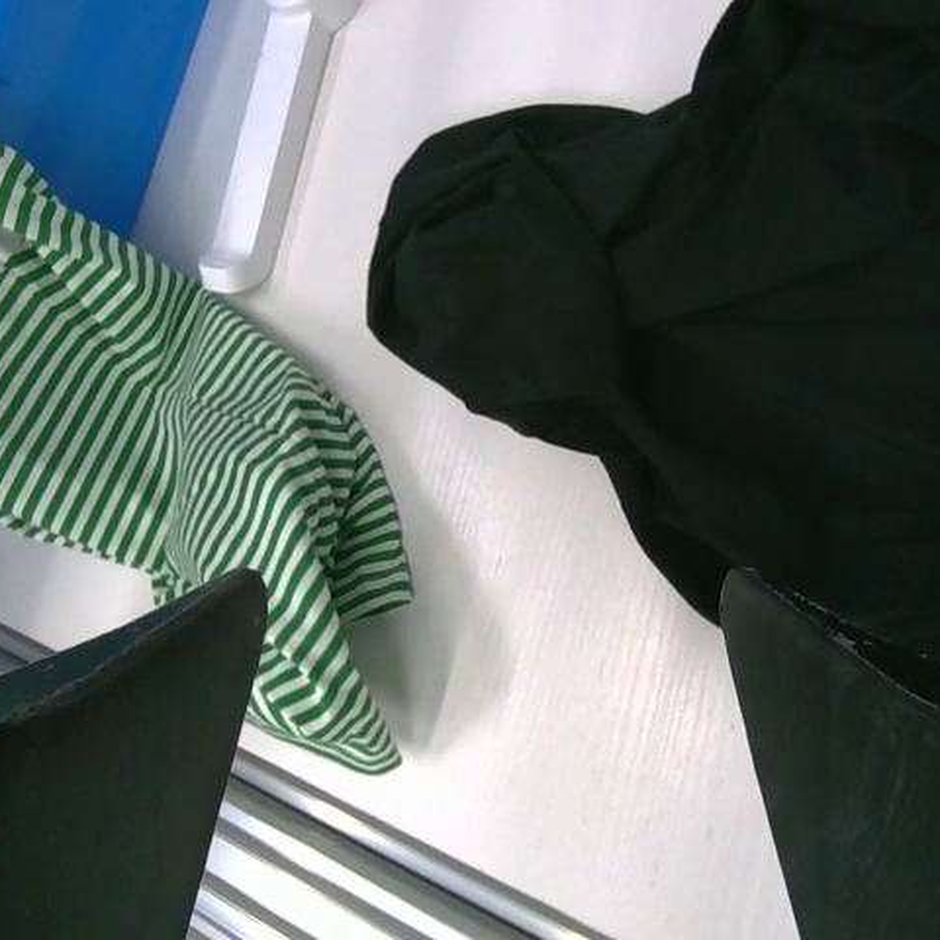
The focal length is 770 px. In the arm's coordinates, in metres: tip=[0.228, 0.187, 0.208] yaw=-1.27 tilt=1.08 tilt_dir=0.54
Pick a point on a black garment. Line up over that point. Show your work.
Black garment: pixel (821, 294)
Going straight down, the gripper lands at: (671, 589)
Gap right in the picture ≈ 0.063 m
Gap up in the picture ≈ 0.109 m
Picture right, in the arm's axes = (cos(yaw), sin(yaw)) = (cos(-1.27), sin(-1.27)) = (0.296, -0.955)
Picture up, in the arm's axes = (-sin(yaw), cos(yaw)) = (0.955, 0.296)
Move = gap right · picture right + gap up · picture up = 0.063 · (0.296, -0.955) + 0.109 · (0.955, 0.296) = (0.123, -0.028) m
Target = tip + move = (0.228, 0.187) + (0.123, -0.028) = (0.351, 0.159) m
Length of the move = √(0.123² + (-0.028)²) = 0.126 m
Lined up already (within 0.02 m)? 0.126 ≥ 0.02, so no
